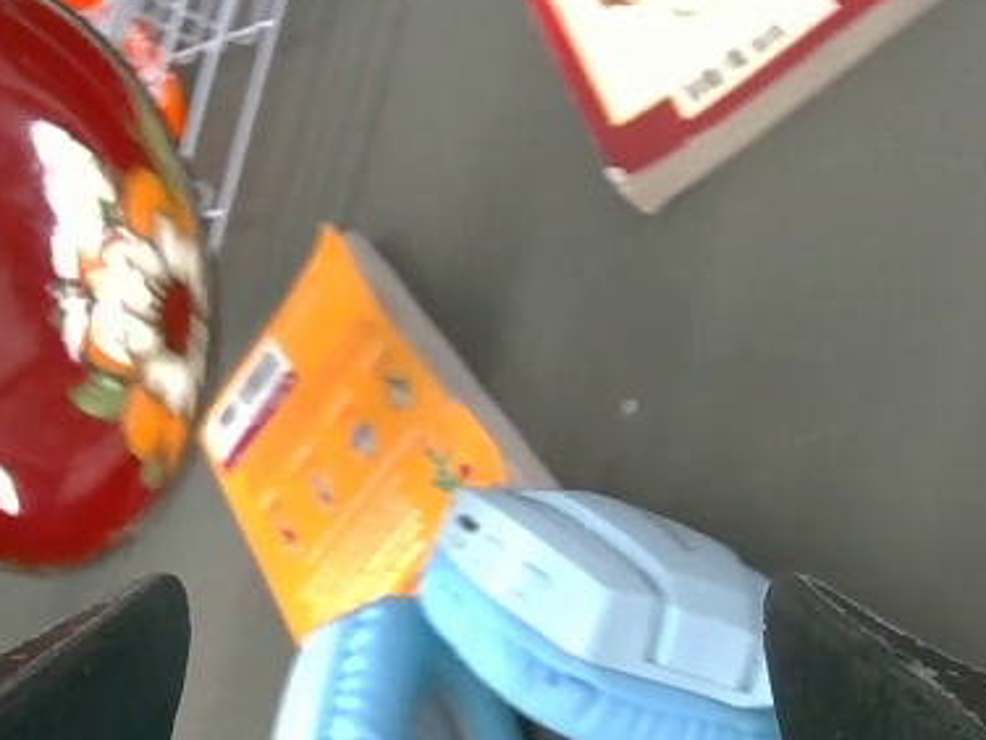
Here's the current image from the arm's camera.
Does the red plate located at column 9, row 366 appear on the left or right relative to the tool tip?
The red plate located at column 9, row 366 is positioned to the gripper's left.
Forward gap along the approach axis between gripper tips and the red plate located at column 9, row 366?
The fingertips would draw level with the red plate located at column 9, row 366 after a forward move of 4.9 inches.
